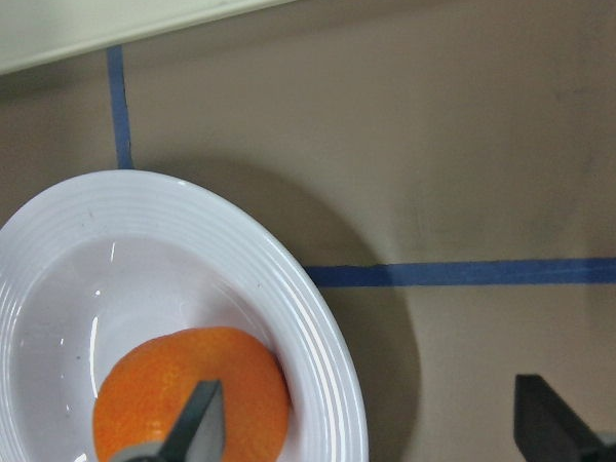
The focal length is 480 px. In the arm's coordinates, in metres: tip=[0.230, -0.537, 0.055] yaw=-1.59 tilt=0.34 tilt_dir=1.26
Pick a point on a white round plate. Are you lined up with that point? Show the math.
White round plate: pixel (119, 259)
Spot straight below the gripper: (396, 343)
Gap right in the picture ~ -0.131 m
Gap up in the picture ~ 0.038 m
Picture right, in the arm's axes = (cos(yaw), sin(yaw)) = (cos(-1.59), sin(-1.59)) = (-0.019, -1.000)
Picture up, in the arm's axes = (-sin(yaw), cos(yaw)) = (1.000, -0.019)
Move = gap right * picture right + gap up * picture up = -0.131 * (-0.019, -1.000) + 0.038 * (1.000, -0.019) = (0.040, 0.130) m
Target = tip + move = (0.230, -0.537) + (0.040, 0.130) = (0.270, -0.407) m
Distance to move = sqrt(0.040**2 + 0.130**2) = 0.136 m
Lined up (within 0.02 m)? 0.136 >= 0.02, so no
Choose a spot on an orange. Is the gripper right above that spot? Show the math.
Orange: pixel (145, 392)
Spot straight below the gripper: (396, 343)
Gap right in the picture ~ -0.080 m
Gap up in the picture ~ -0.006 m
Picture right, in the arm's axes = (cos(yaw), sin(yaw)) = (cos(-1.59), sin(-1.59)) = (-0.019, -1.000)
Picture up, in the arm's axes = (-sin(yaw), cos(yaw)) = (1.000, -0.019)
Move = gap right * picture right + gap up * picture up = -0.080 * (-0.019, -1.000) + (-0.006) * (1.000, -0.019) = (-0.004, 0.080) m
Target = tip + move = (0.230, -0.537) + (-0.004, 0.080) = (0.226, -0.457) m
Distance to move = sqrt((-0.004)**2 + 0.080**2) = 0.080 m
Lined up (within 0.02 m)? 0.080 >= 0.02, so no
